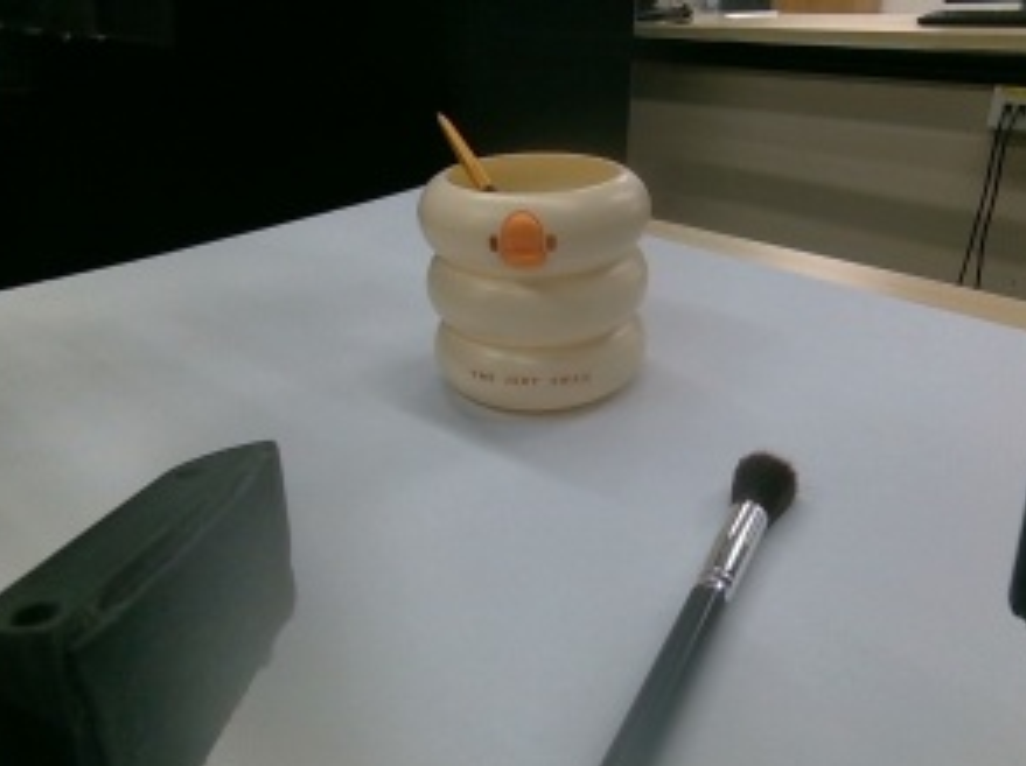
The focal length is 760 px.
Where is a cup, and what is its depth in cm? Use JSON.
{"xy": [537, 281], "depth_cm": 31.3}
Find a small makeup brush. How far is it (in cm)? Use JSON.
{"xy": [761, 491], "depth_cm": 27.4}
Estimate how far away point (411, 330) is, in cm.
43.4
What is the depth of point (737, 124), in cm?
165.7
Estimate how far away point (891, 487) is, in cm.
29.4
